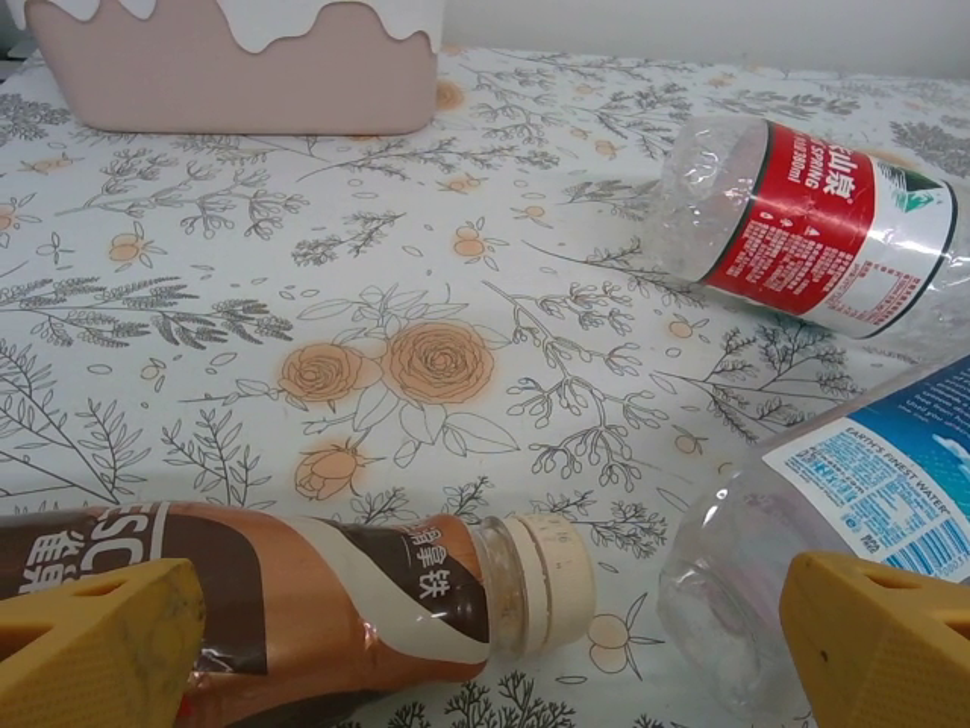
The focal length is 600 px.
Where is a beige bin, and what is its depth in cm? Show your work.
Position in the image: (190, 67)
Edge pixels: (50, 67), (435, 67)
Apparent size = 435 - 50 = 385 px
Real size ≈ 17.3 cm
Distance from the camera = focal length · real size / apparent size = 600 · 17.3 / 385 = 27.0 cm
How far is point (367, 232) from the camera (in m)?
0.258
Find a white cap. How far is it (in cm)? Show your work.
Position in the image: (556, 567)
Edge pixels: (543, 514), (564, 644)
Apparent size = √((564 - 543)² + (644 - 514)²) = 132 px
Real size ≈ 3.0 cm
Distance from the camera = focal length · real size / apparent size = 600 · 3.0 / 132 = 13.6 cm
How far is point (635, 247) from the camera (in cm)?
26.7
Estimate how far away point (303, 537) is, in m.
0.122
